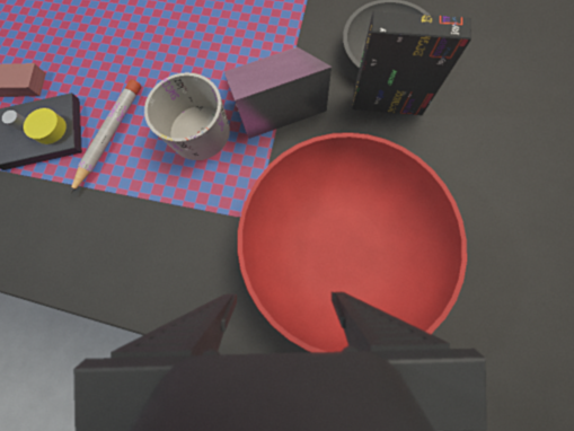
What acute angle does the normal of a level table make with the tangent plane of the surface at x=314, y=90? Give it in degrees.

Around 0°

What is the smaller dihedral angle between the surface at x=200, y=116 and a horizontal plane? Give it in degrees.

Around 0°

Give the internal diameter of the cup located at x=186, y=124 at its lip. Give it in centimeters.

Around 5.7 cm

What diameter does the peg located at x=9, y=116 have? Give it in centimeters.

Around 1.3 cm

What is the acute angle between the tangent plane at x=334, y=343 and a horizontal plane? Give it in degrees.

Around 68°

